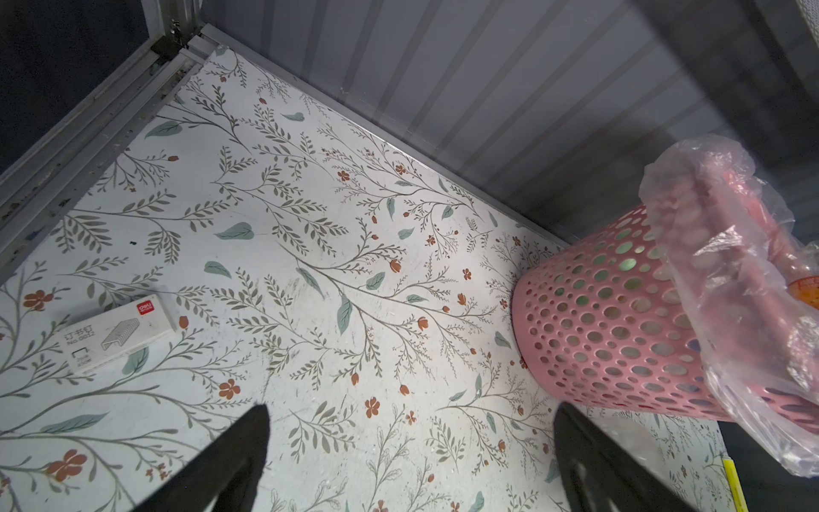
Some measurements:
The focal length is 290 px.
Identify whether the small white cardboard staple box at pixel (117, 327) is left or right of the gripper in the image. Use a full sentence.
The small white cardboard staple box at pixel (117, 327) lies to the gripper's left.
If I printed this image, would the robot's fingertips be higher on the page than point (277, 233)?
No.
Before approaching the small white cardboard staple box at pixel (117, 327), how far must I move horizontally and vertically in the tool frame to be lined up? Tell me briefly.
Shift 20.7 centimetres to the left and 4.7 centimetres down.
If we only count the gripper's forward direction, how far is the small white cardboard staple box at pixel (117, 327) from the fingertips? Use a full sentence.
To be level with the small white cardboard staple box at pixel (117, 327), the gripper must still advance 10.3 centimetres.
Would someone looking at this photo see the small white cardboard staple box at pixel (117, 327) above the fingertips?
Yes.
